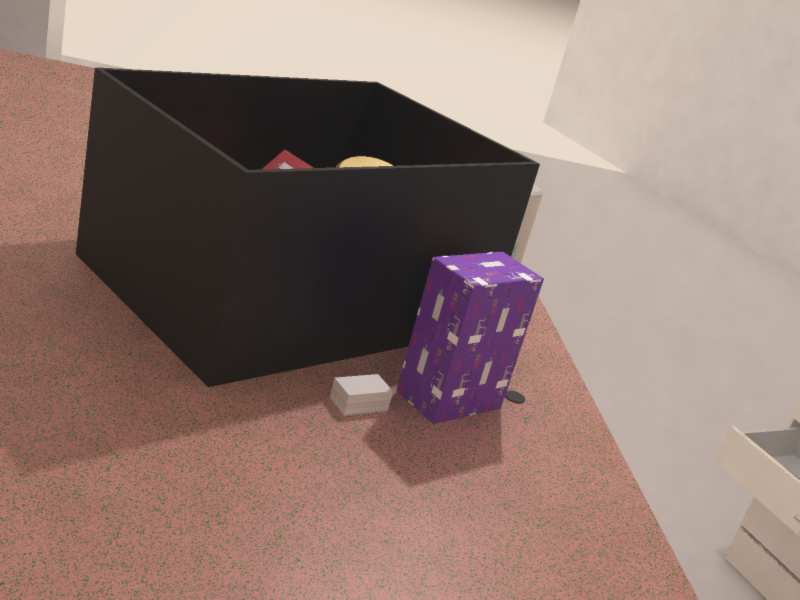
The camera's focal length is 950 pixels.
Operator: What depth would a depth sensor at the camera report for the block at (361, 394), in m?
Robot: 0.920 m
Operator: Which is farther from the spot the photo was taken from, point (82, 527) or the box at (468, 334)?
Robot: The box at (468, 334)
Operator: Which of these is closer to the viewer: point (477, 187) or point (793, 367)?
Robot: Point (477, 187)
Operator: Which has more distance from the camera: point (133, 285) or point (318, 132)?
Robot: Point (318, 132)
